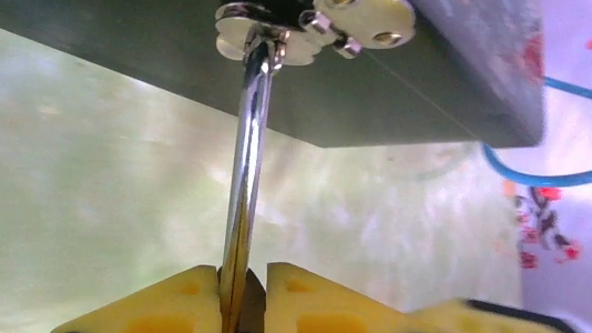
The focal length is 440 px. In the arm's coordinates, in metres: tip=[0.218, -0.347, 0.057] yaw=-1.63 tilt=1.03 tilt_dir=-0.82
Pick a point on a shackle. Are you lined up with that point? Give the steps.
Shackle: at (247, 149)
Going straight down, the gripper lands at: (127, 244)
Offset right in the image ≈ -0.021 m (as if seen from straight overhead; perspective puts the point's pixel right of the landing spot)
Offset up in the image ≈ 0.022 m
Image right, in the arm's axes = (cos(yaw), sin(yaw)) = (cos(-1.63), sin(-1.63)) = (-0.059, -0.998)
Image up, in the arm's axes = (-sin(yaw), cos(yaw)) = (0.998, -0.059)
Move = offset right · image right + offset up · image up = -0.021 · (-0.059, -0.998) + 0.022 · (0.998, -0.059) = (0.023, 0.020) m
Goal = tip + move = (0.218, -0.347) + (0.023, 0.020) = (0.241, -0.327) m
Length of the move = √(0.023² + 0.020²) = 0.030 m
Lined up (within 0.02 m)? 0.030 ≥ 0.02, so no
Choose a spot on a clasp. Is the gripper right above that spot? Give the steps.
Clasp: at (326, 30)
Going straight down, the gripper lands at: (127, 244)
Offset right in the image ≈ -0.015 m (as if seen from straight overhead; perspective puts the point's pixel right of the landing spot)
Offset up in the image ≈ 0.040 m
Image right, in the arm's axes = (cos(yaw), sin(yaw)) = (cos(-1.63), sin(-1.63)) = (-0.059, -0.998)
Image up, in the arm's axes = (-sin(yaw), cos(yaw)) = (0.998, -0.059)
Move = offset right · image right + offset up · image up = -0.015 · (-0.059, -0.998) + 0.040 · (0.998, -0.059) = (0.041, 0.013) m
Goal = tip + move = (0.218, -0.347) + (0.041, 0.013) = (0.259, -0.334) m
Length of the move = √(0.041² + 0.013²) = 0.043 m
Lined up (within 0.02 m)? 0.043 ≥ 0.02, so no
